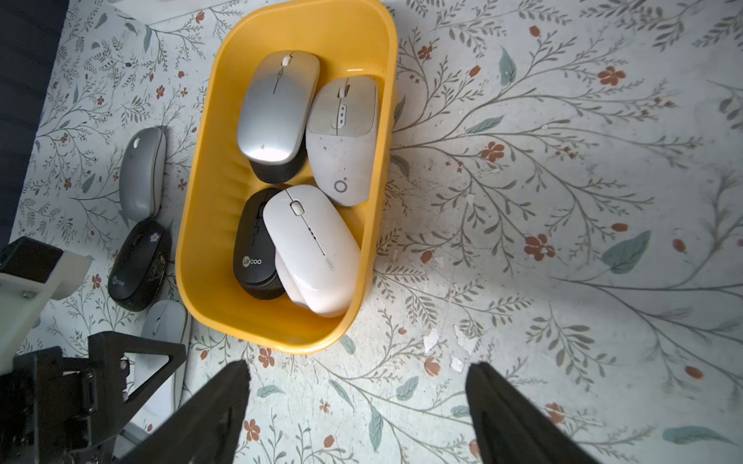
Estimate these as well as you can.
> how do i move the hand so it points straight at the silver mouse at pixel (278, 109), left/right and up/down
7.0 centimeters left; 7.3 centimeters up
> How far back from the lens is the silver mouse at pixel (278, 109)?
21.6 centimeters
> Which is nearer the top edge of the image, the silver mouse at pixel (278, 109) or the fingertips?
the silver mouse at pixel (278, 109)
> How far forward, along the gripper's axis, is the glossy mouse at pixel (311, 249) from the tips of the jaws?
10.8 centimeters
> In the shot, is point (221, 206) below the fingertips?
no
